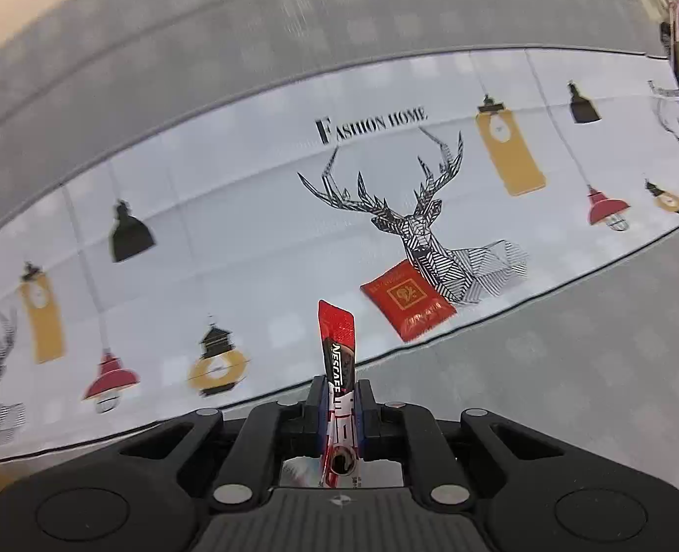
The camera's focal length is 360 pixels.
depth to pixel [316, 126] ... 37 centimeters.
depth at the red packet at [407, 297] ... 34 centimeters.
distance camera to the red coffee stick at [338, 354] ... 13 centimeters.
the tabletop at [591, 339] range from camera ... 26 centimeters.
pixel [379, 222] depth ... 38 centimeters.
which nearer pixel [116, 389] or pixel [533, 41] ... Pixel [116, 389].
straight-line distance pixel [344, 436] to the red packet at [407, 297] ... 24 centimeters.
